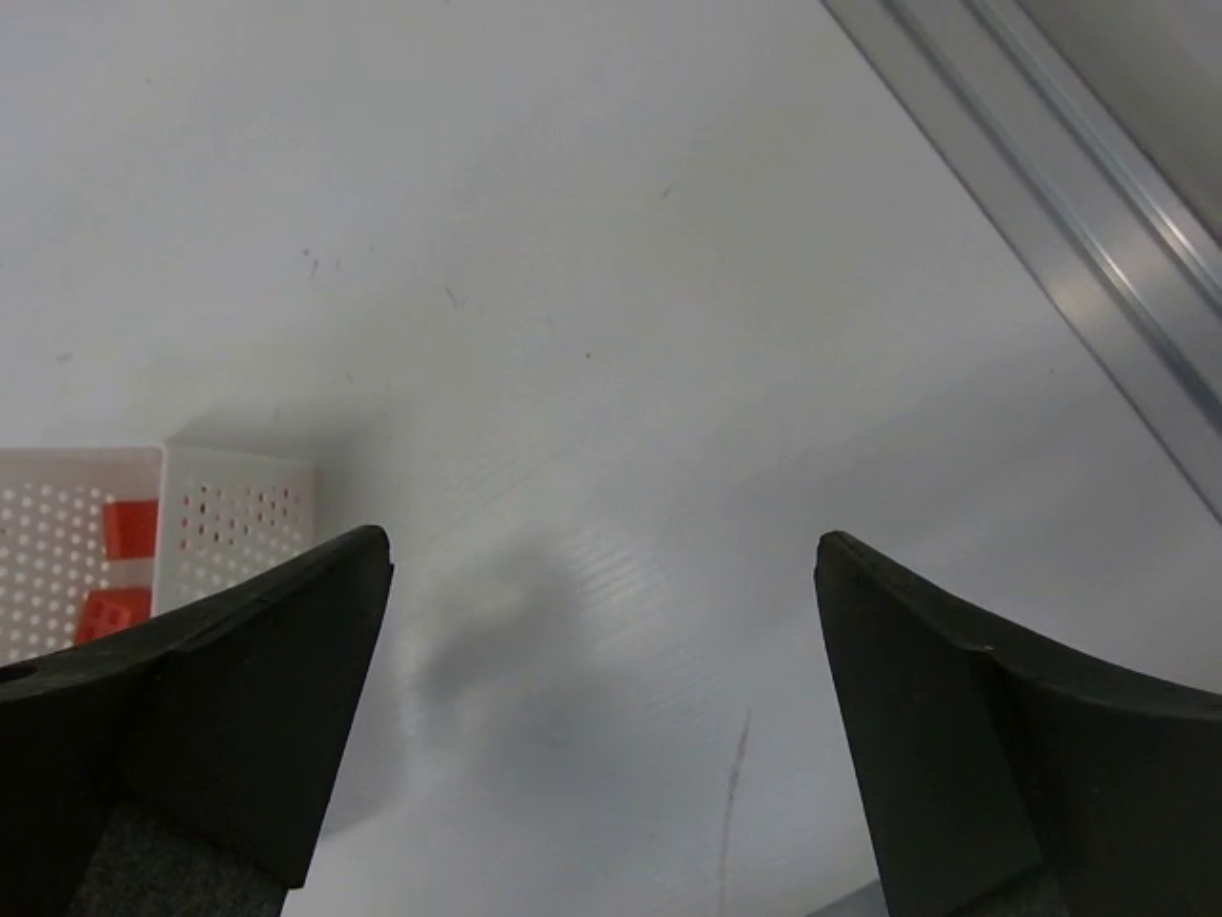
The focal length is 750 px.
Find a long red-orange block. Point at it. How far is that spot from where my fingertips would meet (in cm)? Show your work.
Where the fingertips would meet: at (598, 549), depth: about 14.9 cm
Long red-orange block: at (128, 520), depth: about 38.4 cm
Forward = object depth - fingertip depth = 38.4 - 14.9 = 23.5 cm
Right of the fingertips: about -25.3 cm
Down from the fingertips: about 1.6 cm
Total distance = sqrt(forward^2 + right^2 + down^2) = sqrt(23.5^2 + (-25.3)^2 + 1.6^2) = 34.6 cm
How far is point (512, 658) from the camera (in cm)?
36.3
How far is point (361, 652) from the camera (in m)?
0.136
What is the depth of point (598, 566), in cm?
35.8
